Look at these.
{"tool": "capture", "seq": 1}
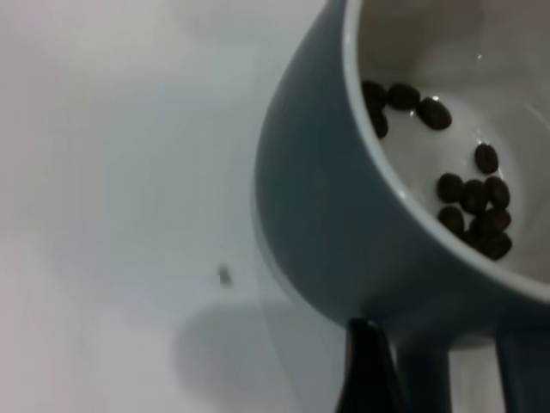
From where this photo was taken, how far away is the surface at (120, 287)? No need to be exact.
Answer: about 16 cm
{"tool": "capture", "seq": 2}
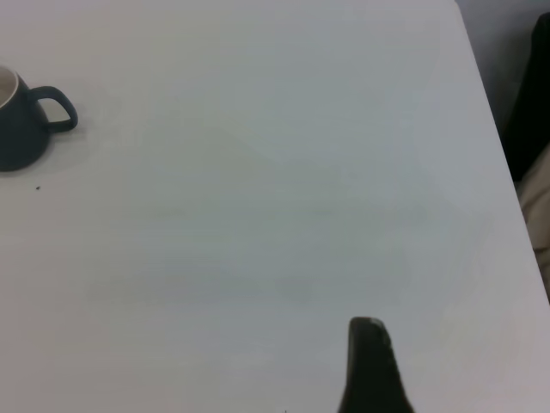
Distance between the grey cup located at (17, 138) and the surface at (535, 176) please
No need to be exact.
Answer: about 63 cm
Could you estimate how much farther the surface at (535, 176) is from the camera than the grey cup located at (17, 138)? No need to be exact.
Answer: about 15 cm
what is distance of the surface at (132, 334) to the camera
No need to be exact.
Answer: about 48 cm
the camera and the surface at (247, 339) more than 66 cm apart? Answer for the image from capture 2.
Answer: nope
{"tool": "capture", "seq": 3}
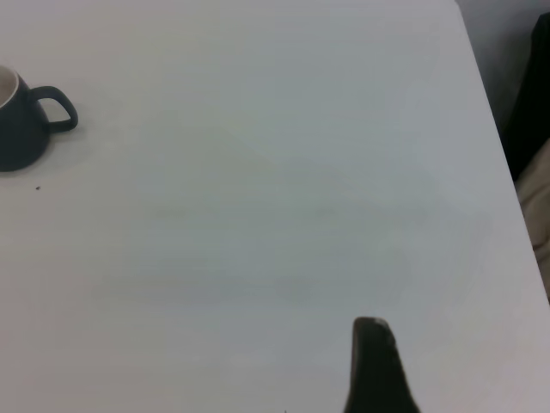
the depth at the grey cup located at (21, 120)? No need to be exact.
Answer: about 53 cm
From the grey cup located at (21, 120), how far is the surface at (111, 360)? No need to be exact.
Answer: about 26 cm
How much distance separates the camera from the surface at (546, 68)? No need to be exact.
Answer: about 87 cm
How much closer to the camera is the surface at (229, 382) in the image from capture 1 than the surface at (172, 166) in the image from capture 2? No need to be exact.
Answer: 42 cm
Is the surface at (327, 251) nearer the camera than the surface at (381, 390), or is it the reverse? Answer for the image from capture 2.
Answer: the surface at (381, 390)
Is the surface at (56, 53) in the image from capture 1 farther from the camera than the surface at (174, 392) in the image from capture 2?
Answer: nope
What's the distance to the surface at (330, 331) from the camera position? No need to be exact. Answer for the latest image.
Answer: about 48 cm
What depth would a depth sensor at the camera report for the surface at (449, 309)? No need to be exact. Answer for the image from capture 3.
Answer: about 50 cm
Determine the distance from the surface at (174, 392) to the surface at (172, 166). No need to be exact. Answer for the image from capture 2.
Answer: about 24 cm
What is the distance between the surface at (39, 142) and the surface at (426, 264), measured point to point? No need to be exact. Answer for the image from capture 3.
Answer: about 43 cm
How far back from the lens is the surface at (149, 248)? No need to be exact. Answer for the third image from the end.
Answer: about 16 cm
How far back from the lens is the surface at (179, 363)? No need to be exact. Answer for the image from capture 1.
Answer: about 15 cm
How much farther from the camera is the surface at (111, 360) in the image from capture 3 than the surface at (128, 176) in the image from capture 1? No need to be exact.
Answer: 31 cm
